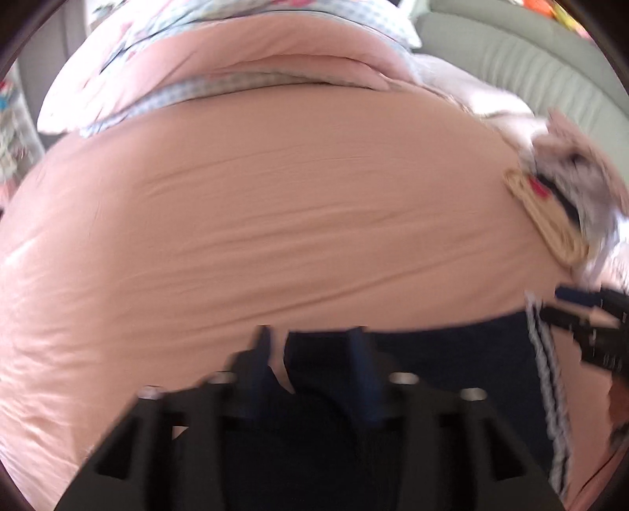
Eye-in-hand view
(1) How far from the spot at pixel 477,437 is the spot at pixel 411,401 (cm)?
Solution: 2.6 centimetres.
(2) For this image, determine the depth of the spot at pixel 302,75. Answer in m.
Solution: 0.388 metres.
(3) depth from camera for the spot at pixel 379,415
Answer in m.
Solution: 0.063 metres.
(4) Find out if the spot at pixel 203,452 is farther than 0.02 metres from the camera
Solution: Yep.
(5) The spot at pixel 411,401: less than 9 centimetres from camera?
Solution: Yep.
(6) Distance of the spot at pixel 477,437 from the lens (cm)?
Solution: 4.6 centimetres.
